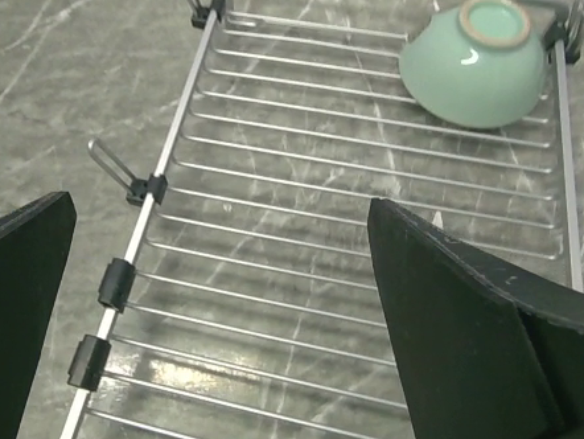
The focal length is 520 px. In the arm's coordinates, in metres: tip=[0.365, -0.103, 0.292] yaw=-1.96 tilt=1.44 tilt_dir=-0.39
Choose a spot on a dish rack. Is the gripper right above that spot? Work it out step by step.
Dish rack: pixel (249, 344)
Spot straight below the gripper: (242, 365)
Gap right in the picture ≈ 0.005 m
Gap up in the picture ≈ 0.016 m
Picture right, in the arm's axes = (cos(yaw), sin(yaw)) = (cos(-1.96), sin(-1.96)) = (-0.379, -0.925)
Picture up, in the arm's axes = (-sin(yaw), cos(yaw)) = (0.925, -0.379)
Move = gap right · picture right + gap up · picture up = 0.005 · (-0.379, -0.925) + 0.016 · (0.925, -0.379) = (0.013, -0.011) m
Goal = tip + move = (0.365, -0.103) + (0.013, -0.011) = (0.378, -0.114) m
Length of the move = √(0.013² + (-0.011)²) = 0.017 m
Lined up (within 0.02 m)? 0.017 < 0.02, so yes
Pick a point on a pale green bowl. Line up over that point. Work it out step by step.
Pale green bowl: pixel (474, 69)
Spot straight below the gripper: (242, 365)
Gap right in the picture ≈ 0.178 m
Gap up in the picture ≈ 0.195 m
Picture right, in the arm's axes = (cos(yaw), sin(yaw)) = (cos(-1.96), sin(-1.96)) = (-0.379, -0.925)
Picture up, in the arm's axes = (-sin(yaw), cos(yaw)) = (0.925, -0.379)
Move = gap right · picture right + gap up · picture up = 0.178 · (-0.379, -0.925) + 0.195 · (0.925, -0.379) = (0.113, -0.239) m
Goal = tip + move = (0.365, -0.103) + (0.113, -0.239) = (0.478, -0.342) m
Length of the move = √(0.113² + (-0.239)²) = 0.264 m
Already lined up (within 0.02 m)? 0.264 ≥ 0.02, so no
